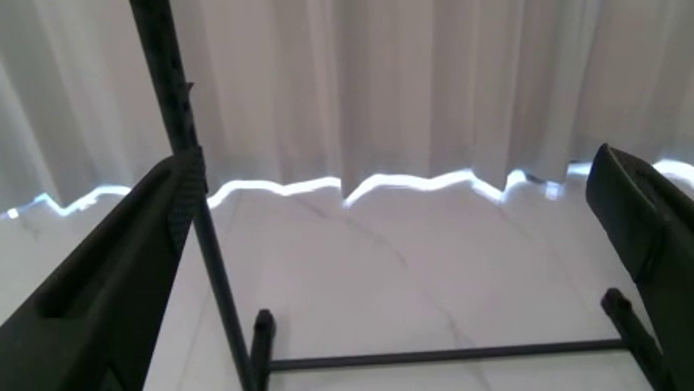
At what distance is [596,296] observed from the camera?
42.03 inches

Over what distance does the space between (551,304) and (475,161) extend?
0.483m

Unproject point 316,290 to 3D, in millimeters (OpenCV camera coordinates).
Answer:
(-66, 212, 1134)

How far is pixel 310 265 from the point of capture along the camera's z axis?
120.1cm

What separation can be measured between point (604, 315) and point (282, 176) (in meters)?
0.875

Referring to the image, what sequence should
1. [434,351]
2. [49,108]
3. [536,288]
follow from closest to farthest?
[434,351] < [536,288] < [49,108]

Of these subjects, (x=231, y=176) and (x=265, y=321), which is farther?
(x=231, y=176)

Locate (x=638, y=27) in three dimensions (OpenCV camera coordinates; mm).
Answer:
(713, -410, 1190)

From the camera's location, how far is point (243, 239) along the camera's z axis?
1294mm

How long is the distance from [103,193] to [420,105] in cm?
94.7

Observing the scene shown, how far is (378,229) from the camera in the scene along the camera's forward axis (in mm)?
1292

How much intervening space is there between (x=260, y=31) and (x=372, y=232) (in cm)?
57.0

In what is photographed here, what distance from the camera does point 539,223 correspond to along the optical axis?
4.188 ft

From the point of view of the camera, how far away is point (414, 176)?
4.737 feet

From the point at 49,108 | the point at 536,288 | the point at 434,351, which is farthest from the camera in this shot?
the point at 49,108

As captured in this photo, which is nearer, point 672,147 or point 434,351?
point 434,351

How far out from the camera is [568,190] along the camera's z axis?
1.382m

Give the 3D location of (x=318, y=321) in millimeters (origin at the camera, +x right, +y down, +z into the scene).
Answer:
(-58, 263, 1064)

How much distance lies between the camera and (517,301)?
3.522 feet

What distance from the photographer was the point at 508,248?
121.3cm

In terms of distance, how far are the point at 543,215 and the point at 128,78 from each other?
1.128m

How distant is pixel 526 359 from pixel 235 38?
3.180 ft
